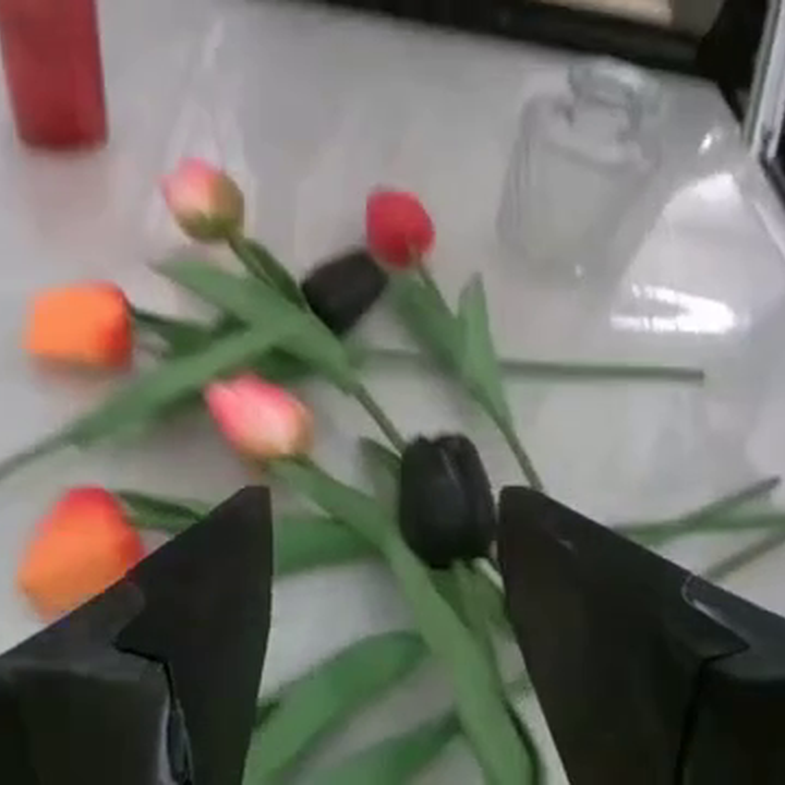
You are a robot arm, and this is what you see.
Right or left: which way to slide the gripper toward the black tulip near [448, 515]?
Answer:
Right
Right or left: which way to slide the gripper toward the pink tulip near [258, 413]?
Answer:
Left
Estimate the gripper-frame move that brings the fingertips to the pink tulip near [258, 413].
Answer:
Left 3.4 centimetres, then down 4.1 centimetres, then forward 15.3 centimetres
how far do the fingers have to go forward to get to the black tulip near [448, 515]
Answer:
11.4 centimetres
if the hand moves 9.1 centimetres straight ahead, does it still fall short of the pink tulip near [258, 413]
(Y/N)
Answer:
Y
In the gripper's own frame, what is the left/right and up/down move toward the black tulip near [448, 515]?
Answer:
Right 3.2 centimetres, then down 6.2 centimetres
